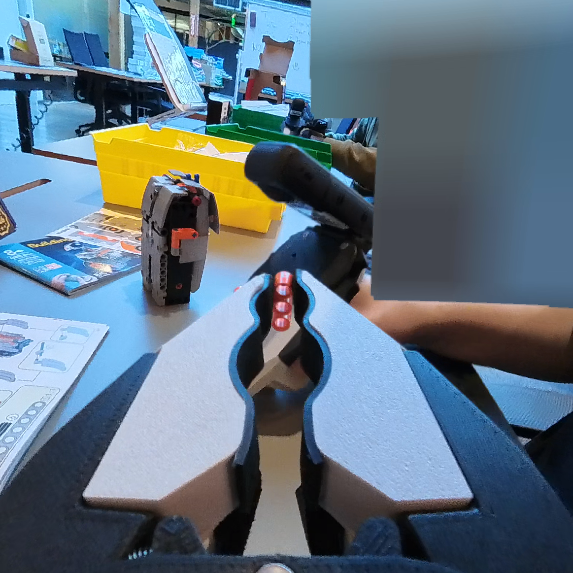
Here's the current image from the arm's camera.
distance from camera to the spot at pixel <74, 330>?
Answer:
approx. 33.0 cm
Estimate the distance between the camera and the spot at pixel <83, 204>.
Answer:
approx. 61.8 cm
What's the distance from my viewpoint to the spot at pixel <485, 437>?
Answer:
approx. 7.3 cm
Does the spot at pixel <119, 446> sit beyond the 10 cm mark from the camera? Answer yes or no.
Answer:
no
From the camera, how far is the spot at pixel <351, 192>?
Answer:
approx. 27.3 cm
